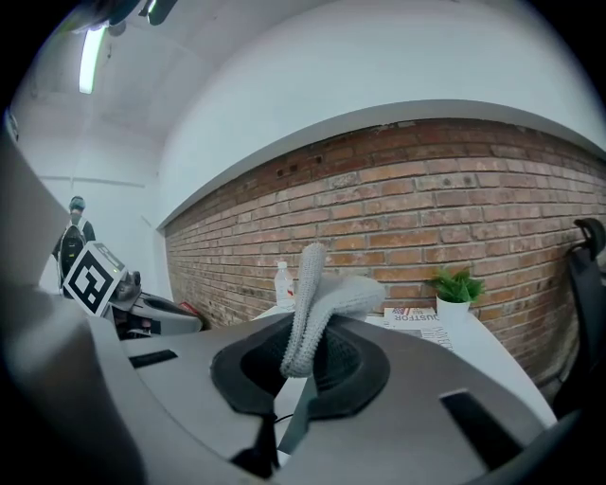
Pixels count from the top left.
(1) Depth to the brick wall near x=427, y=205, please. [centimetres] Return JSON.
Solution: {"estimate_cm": 37.5}
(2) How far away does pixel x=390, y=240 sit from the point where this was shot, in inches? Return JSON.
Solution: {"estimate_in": 17.2}
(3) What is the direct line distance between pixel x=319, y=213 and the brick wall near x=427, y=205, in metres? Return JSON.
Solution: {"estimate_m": 0.387}
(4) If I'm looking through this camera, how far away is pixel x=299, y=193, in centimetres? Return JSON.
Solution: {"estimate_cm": 59.2}
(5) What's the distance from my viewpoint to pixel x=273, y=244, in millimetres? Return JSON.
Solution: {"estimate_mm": 664}
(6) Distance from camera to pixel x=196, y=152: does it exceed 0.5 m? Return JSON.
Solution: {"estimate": true}
